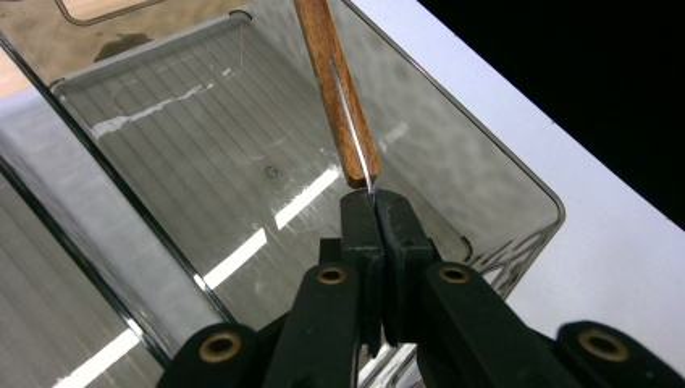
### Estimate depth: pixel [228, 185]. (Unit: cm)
21.7

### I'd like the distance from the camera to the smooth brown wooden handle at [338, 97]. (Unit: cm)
9.9

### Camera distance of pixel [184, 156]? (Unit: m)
0.218

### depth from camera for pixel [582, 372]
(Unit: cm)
5.2

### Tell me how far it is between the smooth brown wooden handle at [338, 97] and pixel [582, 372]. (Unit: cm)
8.1

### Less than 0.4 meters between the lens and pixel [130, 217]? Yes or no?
Yes

